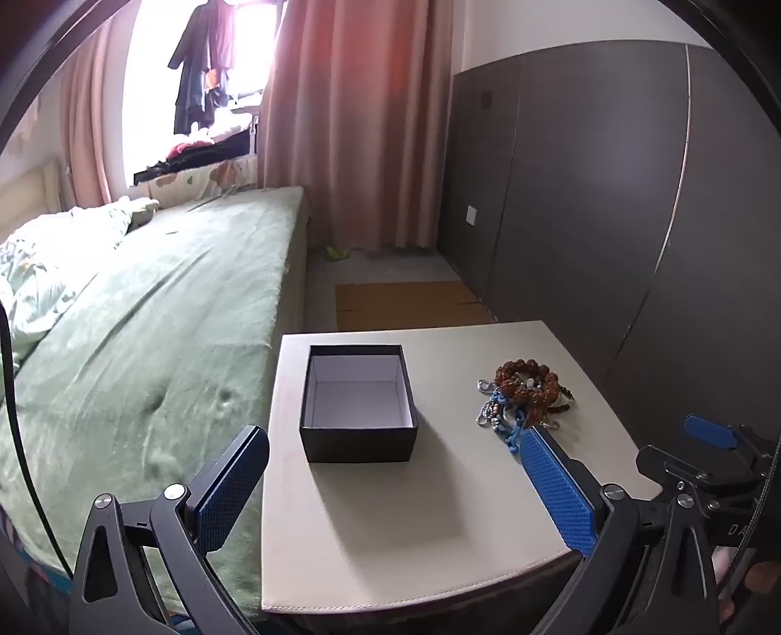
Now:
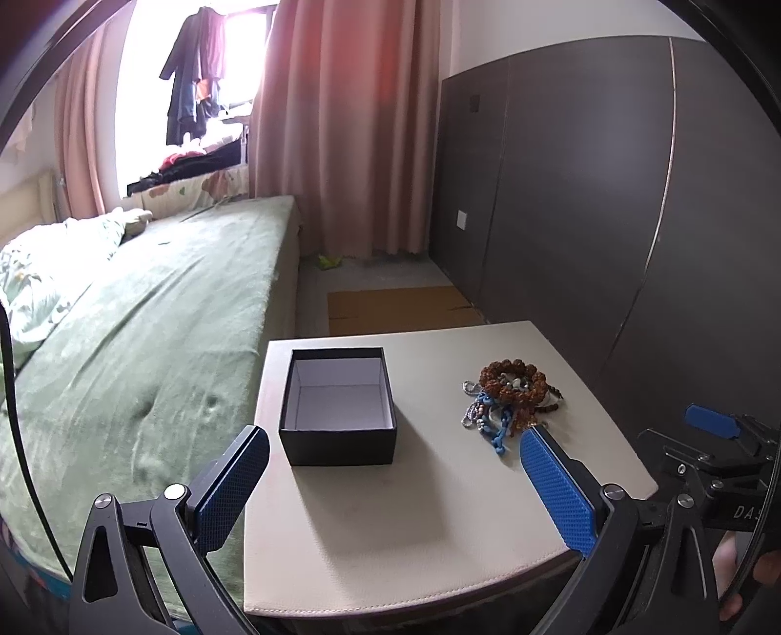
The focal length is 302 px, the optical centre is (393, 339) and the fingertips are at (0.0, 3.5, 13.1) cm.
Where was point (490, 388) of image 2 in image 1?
[506, 388]
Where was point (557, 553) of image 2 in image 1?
[562, 553]
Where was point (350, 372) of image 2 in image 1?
[368, 369]
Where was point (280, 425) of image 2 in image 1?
[301, 422]
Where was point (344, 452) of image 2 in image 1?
[363, 450]
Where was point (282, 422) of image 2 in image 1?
[303, 419]
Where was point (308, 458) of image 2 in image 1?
[327, 455]
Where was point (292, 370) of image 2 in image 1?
[310, 366]
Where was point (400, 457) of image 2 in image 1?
[417, 455]
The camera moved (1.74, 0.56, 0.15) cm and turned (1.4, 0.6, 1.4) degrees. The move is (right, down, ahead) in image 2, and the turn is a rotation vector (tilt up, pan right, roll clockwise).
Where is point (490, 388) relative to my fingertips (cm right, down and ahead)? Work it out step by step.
In image 1: (506, 388)
Lens distortion: too large to triangulate
Depth ~ 31.6 cm
Right of the camera ~ 10.7 cm
Down from the camera ~ 5.4 cm
Offset = (right, down, depth) - fingertips = (10.7, 5.4, 31.6) - (0.0, 3.5, 13.1) = (10.7, 1.9, 18.5) cm
Between the fingers? no
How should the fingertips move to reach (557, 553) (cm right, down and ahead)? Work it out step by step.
In image 1: (562, 553)
Lens distortion: too large to triangulate
Depth ~ 19.0 cm
Right of the camera ~ 14.9 cm
Down from the camera ~ 19.3 cm
Offset = (right, down, depth) - fingertips = (14.9, 19.3, 19.0) - (0.0, 3.5, 13.1) = (14.9, 15.8, 5.9) cm
Between the fingers? no
